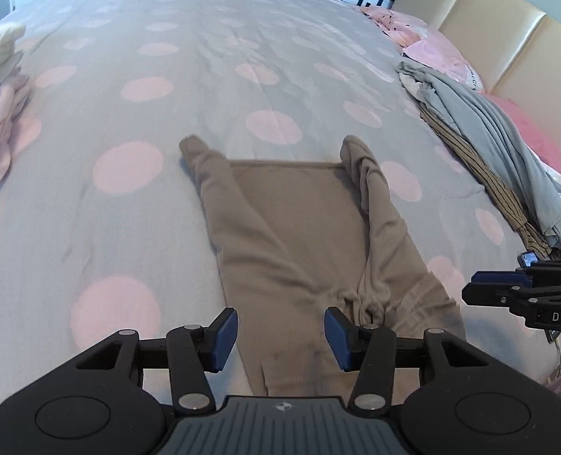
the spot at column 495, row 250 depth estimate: 36.2 cm.
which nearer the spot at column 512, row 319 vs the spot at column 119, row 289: The spot at column 119, row 289.
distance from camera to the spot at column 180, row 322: 20.0 cm.
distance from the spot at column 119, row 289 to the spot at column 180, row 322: 5.4 cm.
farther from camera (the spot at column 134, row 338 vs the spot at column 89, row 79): The spot at column 89, row 79.
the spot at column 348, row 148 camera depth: 31.6 cm.
